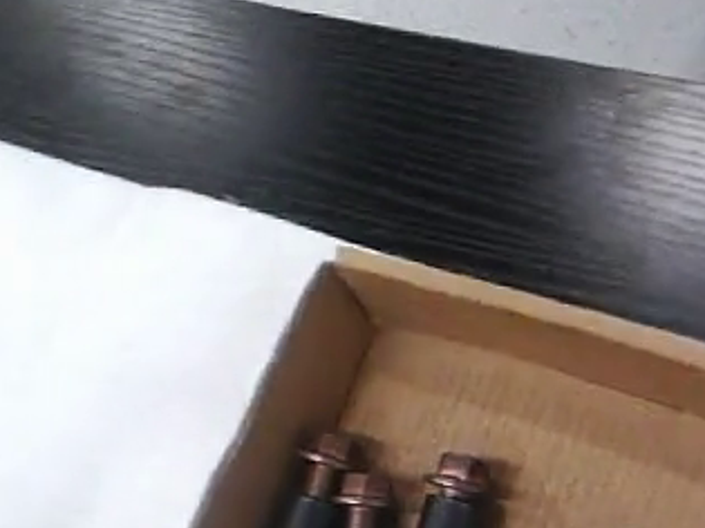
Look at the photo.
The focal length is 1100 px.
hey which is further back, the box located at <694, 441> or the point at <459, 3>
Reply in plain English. The point at <459, 3>, by depth.
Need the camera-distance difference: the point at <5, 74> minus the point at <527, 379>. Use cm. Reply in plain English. 14 centimetres, approximately.
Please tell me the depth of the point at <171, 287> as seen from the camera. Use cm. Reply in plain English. Roughly 39 centimetres from the viewpoint.
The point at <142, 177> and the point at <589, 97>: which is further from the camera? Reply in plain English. That's the point at <142, 177>.
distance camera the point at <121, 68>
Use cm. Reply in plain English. Looks like 44 centimetres.
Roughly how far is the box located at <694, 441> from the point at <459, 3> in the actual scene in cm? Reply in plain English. Estimated: 112 centimetres.
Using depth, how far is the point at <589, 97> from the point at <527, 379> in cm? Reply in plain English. 10 centimetres
